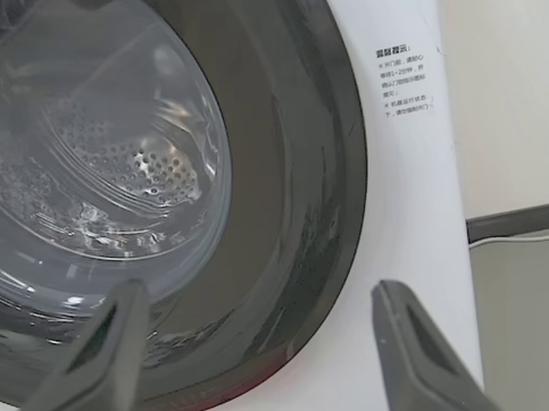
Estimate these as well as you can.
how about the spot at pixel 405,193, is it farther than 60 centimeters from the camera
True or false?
False.
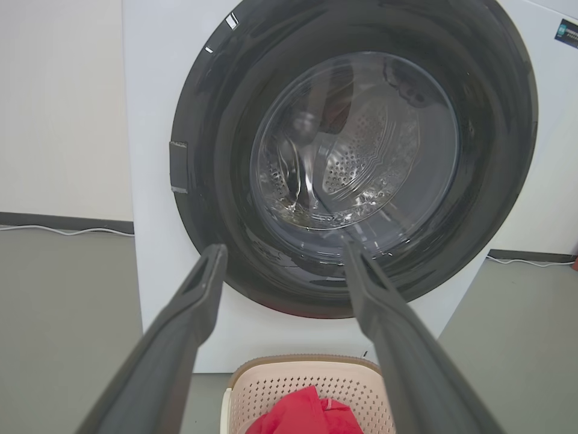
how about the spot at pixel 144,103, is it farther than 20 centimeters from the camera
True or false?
True.
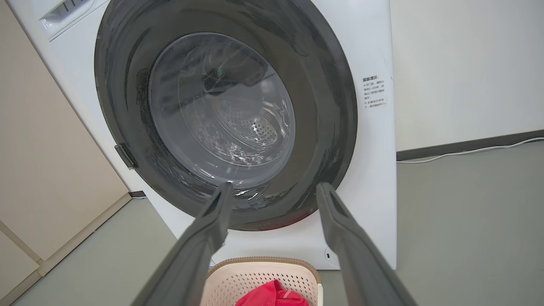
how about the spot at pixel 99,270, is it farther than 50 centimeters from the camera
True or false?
True.
